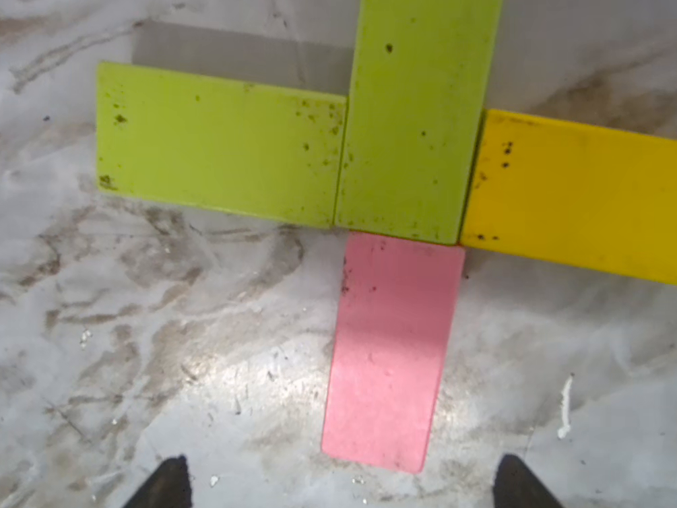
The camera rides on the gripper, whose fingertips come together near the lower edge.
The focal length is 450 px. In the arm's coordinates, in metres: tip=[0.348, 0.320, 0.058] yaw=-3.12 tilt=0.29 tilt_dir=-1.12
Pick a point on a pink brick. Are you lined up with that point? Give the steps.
Pink brick: pixel (391, 350)
Going straight down, the gripper lands at: (357, 409)
Error right in the picture ≈ 0.008 m
Error up in the picture ≈ 0.017 m
Picture right, in the arm's axes = (cos(yaw), sin(yaw)) = (cos(-3.12), sin(-3.12)) = (-1.000, -0.022)
Picture up, in the arm's axes = (-sin(yaw), cos(yaw)) = (0.022, -1.000)
Move = error right × picture right + error up × picture up = 0.008 × (-1.000, -0.022) + 0.017 × (0.022, -1.000) = (-0.008, -0.017) m
Target = tip + move = (0.348, 0.320) + (-0.008, -0.017) = (0.340, 0.303) m
Distance to move = √((-0.008)² + (-0.017)²) = 0.019 m
Lined up (within 0.02 m)? 0.019 < 0.02, so yes
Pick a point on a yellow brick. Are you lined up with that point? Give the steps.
Yellow brick: pixel (609, 199)
Going straight down, the gripper lands at: (357, 409)
Error right in the picture ≈ 0.056 m
Error up in the picture ≈ 0.054 m
Picture right, in the arm's axes = (cos(yaw), sin(yaw)) = (cos(-3.12), sin(-3.12)) = (-1.000, -0.022)
Picture up, in the arm's axes = (-sin(yaw), cos(yaw)) = (0.022, -1.000)
Move = error right × picture right + error up × picture up = 0.056 × (-1.000, -0.022) + 0.054 × (0.022, -1.000) = (-0.055, -0.055) m
Target = tip + move = (0.348, 0.320) + (-0.055, -0.055) = (0.293, 0.265) m
Distance to move = √((-0.055)² + (-0.055)²) = 0.078 m
Lined up (within 0.02 m)? 0.078 ≥ 0.02, so no
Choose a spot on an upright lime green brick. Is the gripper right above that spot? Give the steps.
Upright lime green brick: pixel (424, 91)
Going straight down, the gripper lands at: (357, 409)
Error right in the picture ≈ 0.014 m
Error up in the picture ≈ 0.076 m
Picture right, in the arm's axes = (cos(yaw), sin(yaw)) = (cos(-3.12), sin(-3.12)) = (-1.000, -0.022)
Picture up, in the arm's axes = (-sin(yaw), cos(yaw)) = (0.022, -1.000)
Move = error right × picture right + error up × picture up = 0.014 × (-1.000, -0.022) + 0.076 × (0.022, -1.000) = (-0.012, -0.076) m
Target = tip + move = (0.348, 0.320) + (-0.012, -0.076) = (0.336, 0.244) m
Distance to move = √((-0.012)² + (-0.076)²) = 0.077 m
Lined up (within 0.02 m)? 0.077 ≥ 0.02, so no
